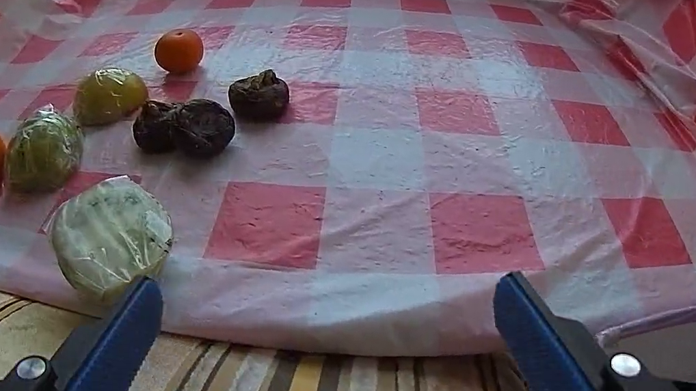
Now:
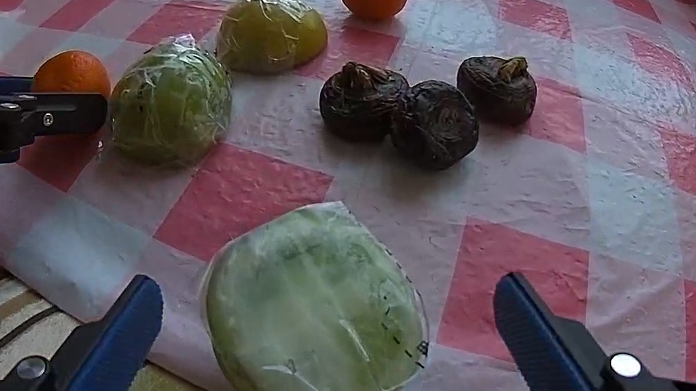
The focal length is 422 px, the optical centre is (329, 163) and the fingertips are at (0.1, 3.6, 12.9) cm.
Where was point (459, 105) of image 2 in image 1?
[215, 111]
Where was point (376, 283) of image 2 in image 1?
[141, 212]
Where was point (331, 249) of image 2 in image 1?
[117, 197]
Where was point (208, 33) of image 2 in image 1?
[70, 104]
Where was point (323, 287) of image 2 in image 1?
[111, 217]
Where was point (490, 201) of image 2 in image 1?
[247, 169]
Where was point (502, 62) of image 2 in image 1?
[254, 77]
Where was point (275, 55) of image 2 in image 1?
[108, 109]
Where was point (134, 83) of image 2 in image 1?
[17, 139]
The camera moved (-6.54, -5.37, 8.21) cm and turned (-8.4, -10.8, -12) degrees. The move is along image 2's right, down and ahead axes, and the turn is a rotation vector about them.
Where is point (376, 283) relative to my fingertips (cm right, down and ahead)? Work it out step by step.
In image 1: (141, 212)
Lens distortion: noticeable, but triangulation still works here
Corrected for the turn = (141, 212) rotated by (8.4, 10.8, 12) degrees = (230, 119)
Parallax in y = 119 - 283 = -164 px
Pixels from centre = 119 - 163 = -44 px
Depth = (focal length × move down - pixels from centre × move ahead) / parallax = (422 × (-5.37) - (-44) × 8.21) / (-164) = (-2266.14 - (-361.24)) / (-164) = -1904.9 / (-164) = 11.6 cm
Right of the camera = (x - centre x) × depth / focal length = (376 - 329) × 11.6 / 422 = 1.3 cm
Down from the camera = (y - centre y) × depth / focal length = (283 - 163) × 11.6 / 422 = 3.3 cm
From the fingertips = (right, down, depth) - fingertips = (1.3, 3.3, 11.6) - (0.1, 3.6, 12.9) = (1.2, -0.3, -1.3) cm
If I closed now, would that point be between the fingertips? yes
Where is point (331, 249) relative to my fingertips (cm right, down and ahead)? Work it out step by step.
In image 1: (117, 197)
Lens distortion: noticeable, but triangulation still works here
Corrected for the turn = (117, 197) rotated by (8.4, 10.8, 12) degrees = (212, 101)
Parallax in y = 101 - 249 = -148 px
Pixels from centre = 101 - 163 = -62 px
Depth = (focal length × move down - pixels from centre × move ahead) / parallax = (422 × (-5.37) - (-62) × 8.21) / (-148) = (-2266.14 - (-509.02)) / (-148) = -1757.12 / (-148) = 11.9 cm
Right of the camera = (x - centre x) × depth / focal length = (331 - 329) × 11.9 / 422 = 0.1 cm
Down from the camera = (y - centre y) × depth / focal length = (249 - 163) × 11.9 / 422 = 2.4 cm
From the fingertips = (right, down, depth) - fingertips = (0.1, 2.4, 11.9) - (0.1, 3.6, 12.9) = (0.0, -1.2, -1.0) cm
If I closed now, would that point be between the fingertips? maybe
